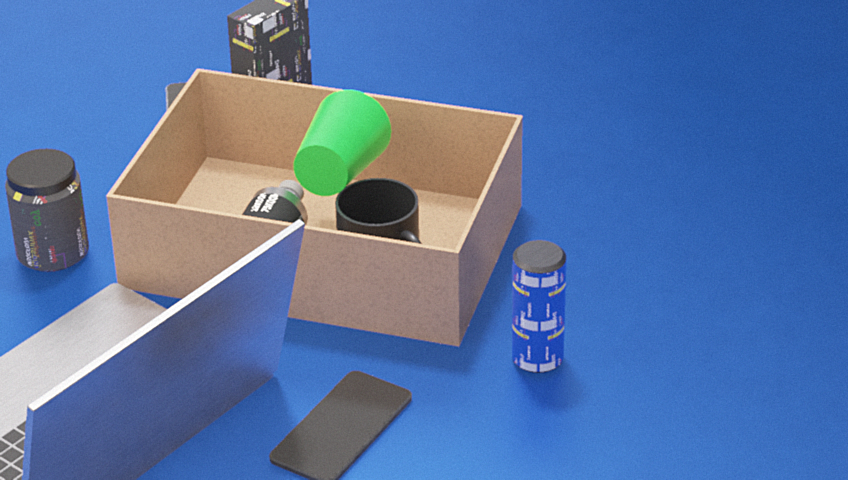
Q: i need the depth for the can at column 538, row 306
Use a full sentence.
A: The range from the camera to the can at column 538, row 306 is 2.13 m.
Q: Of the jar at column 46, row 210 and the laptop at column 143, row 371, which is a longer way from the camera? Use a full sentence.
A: Measured from the camera, the farther of the jar at column 46, row 210 and the laptop at column 143, row 371 is the jar.
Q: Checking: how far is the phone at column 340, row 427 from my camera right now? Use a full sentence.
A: From where the picture was taken, the phone at column 340, row 427 is about 2.11 m away.
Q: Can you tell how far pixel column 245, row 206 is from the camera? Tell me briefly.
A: The depth of pixel column 245, row 206 is 2.42 m.
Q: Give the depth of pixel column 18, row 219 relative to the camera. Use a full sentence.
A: In this image, the depth of pixel column 18, row 219 is roughly 2.29 m.
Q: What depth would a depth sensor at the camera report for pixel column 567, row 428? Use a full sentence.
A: In this image, the depth of pixel column 567, row 428 is roughly 2.11 m.
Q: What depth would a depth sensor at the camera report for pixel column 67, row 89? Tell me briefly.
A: The scene depth at pixel column 67, row 89 is 2.63 m.
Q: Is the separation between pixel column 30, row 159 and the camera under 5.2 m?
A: Yes
